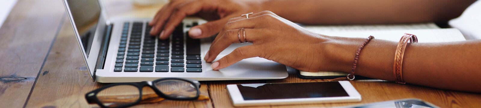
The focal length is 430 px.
* **the stacked bracelet near (400, 56) aperture needed:** 5.7 cm
* **the stacked bracelet near (400, 56) vs the notebook near (383, 34) farther:** the notebook
* **the eyeglass lens near (176, 88)–the laptop keyboard near (157, 51) distance:** 13.9 cm
